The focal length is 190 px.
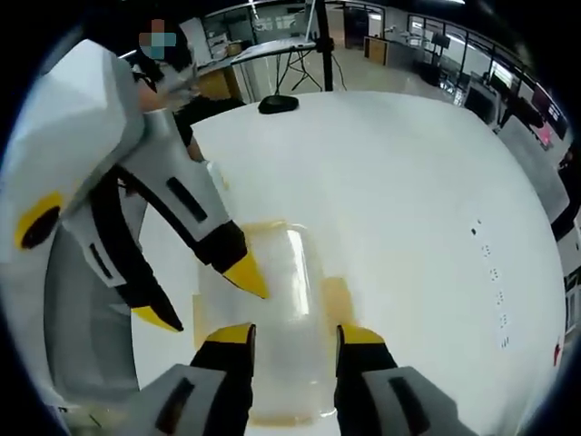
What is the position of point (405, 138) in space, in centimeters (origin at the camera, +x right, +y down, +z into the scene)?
(24.1, -19.6, 31.9)

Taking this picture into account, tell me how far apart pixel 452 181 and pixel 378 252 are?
0.771 ft

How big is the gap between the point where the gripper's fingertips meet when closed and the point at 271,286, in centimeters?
9.6

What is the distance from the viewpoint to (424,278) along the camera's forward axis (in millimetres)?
195

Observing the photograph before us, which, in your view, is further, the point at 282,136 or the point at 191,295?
the point at 282,136

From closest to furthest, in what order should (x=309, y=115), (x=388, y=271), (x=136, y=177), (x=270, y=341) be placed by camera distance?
1. (x=136, y=177)
2. (x=270, y=341)
3. (x=388, y=271)
4. (x=309, y=115)

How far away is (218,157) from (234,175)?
0.078 m

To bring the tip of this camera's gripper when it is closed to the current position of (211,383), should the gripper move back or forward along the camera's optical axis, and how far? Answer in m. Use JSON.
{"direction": "back", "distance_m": 0.084}

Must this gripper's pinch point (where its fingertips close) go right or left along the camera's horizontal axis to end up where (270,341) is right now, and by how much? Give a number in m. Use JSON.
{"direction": "left", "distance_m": 0.034}

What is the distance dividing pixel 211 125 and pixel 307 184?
0.349 metres

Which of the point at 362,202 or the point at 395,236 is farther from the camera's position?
the point at 362,202

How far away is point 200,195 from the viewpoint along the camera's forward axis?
0.083m

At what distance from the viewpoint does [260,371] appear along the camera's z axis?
0.171 meters

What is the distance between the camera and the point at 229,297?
21.6cm

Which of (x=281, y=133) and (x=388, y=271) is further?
(x=281, y=133)

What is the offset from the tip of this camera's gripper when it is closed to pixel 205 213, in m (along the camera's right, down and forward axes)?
(-0.054, -0.064, -0.040)

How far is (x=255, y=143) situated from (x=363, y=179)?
21.9 cm

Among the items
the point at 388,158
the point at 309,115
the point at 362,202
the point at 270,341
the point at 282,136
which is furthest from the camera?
the point at 309,115

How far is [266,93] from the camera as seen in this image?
1.570 meters

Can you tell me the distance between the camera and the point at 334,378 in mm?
159

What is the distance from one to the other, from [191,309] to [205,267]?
61mm

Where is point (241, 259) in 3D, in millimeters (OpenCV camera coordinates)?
(-29, 16, 107)

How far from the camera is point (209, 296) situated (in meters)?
0.218

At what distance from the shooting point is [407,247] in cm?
21.7

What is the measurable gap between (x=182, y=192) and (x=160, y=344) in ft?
0.819

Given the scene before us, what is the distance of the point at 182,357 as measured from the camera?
0.181 metres

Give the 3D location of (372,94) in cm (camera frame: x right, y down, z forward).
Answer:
(24.2, -40.8, 42.8)
